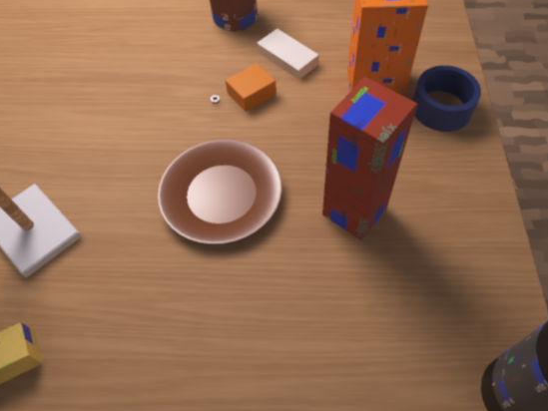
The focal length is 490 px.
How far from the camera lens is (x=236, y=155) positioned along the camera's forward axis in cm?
72.0

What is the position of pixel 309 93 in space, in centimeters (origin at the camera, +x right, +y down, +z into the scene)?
(5.9, -18.5, 79.2)

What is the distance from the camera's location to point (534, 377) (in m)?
0.422

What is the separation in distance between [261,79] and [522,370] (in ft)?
1.771

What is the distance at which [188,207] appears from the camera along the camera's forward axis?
26.95 inches

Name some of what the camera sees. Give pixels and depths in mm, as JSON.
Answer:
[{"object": "plate", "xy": [220, 192], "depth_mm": 697}, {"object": "box", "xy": [385, 31], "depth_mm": 670}]

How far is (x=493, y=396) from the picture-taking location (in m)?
0.514

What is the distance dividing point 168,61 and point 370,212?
46.6cm

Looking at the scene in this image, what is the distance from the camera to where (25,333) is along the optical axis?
22.78 inches

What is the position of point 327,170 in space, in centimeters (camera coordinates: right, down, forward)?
(6.4, -4.3, 57.6)

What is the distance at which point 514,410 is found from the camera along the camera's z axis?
479 mm

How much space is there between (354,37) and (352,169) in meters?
0.274

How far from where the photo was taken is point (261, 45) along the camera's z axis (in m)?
0.823

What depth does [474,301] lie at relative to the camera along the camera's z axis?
60.1cm

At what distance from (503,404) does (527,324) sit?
0.129 meters
